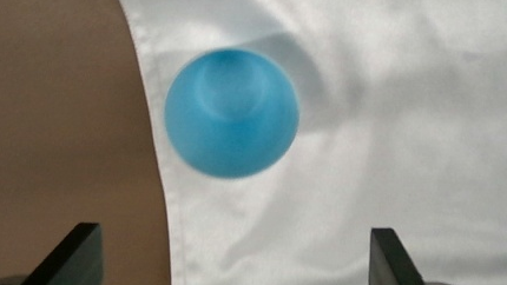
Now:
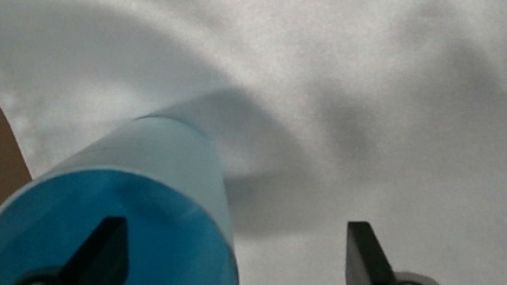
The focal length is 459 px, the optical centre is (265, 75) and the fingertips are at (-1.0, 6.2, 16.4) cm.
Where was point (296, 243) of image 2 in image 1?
[315, 137]
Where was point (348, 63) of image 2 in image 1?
[355, 22]
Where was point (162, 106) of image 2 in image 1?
[237, 42]
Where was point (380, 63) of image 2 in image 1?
[374, 24]
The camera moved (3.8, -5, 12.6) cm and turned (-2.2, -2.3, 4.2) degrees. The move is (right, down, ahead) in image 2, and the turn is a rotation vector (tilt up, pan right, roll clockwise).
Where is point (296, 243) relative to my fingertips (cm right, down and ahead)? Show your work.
Match in image 1: (315, 137)
Lens distortion: small
With the camera's turn undone = (315, 137) rotated by (2.2, 2.3, -4.2) degrees = (337, 115)
Disparity in y = 115 - 243 = -128 px
Pixels from centre = 115 - 75 = 40 px
Depth = (focal length * move down - pixels from centre * move ahead) / disparity = (459 * (-5) - 40 * 12.6) / (-128) = (-2295 - 504) / (-128) = -2799 / (-128) = 21.9 cm
Right of the camera = (x - centre x) * depth / focal length = (296 - 265) * 21.9 / 459 = 1.5 cm
Down from the camera = (y - centre y) * depth / focal length = (243 - 75) * 21.9 / 459 = 8.0 cm
Offset = (right, down, depth) - fingertips = (1.5, 8.0, 21.9) - (-1.0, 6.2, 16.4) = (2.5, 1.8, 5.5) cm
Between the fingers? no
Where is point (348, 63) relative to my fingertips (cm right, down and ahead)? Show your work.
Match in image 1: (355, 22)
Lens distortion: small
With the camera's turn undone = (355, 22) rotated by (2.2, 2.3, -4.2) degrees = (370, -4)
Disparity in y = -4 - 63 = -67 px
Pixels from centre = -4 - 75 = -79 px
Depth = (focal length * move down - pixels from centre * move ahead) / disparity = (459 * (-5) - (-79) * 12.6) / (-67) = (-2295 - (-995.4)) / (-67) = -1299.6 / (-67) = 19.4 cm
Right of the camera = (x - centre x) * depth / focal length = (348 - 265) * 19.4 / 459 = 3.5 cm
Down from the camera = (y - centre y) * depth / focal length = (63 - 75) * 19.4 / 459 = -0.5 cm
Offset = (right, down, depth) - fingertips = (3.5, -0.5, 19.4) - (-1.0, 6.2, 16.4) = (4.5, -6.7, 3.0) cm
Between the fingers? no
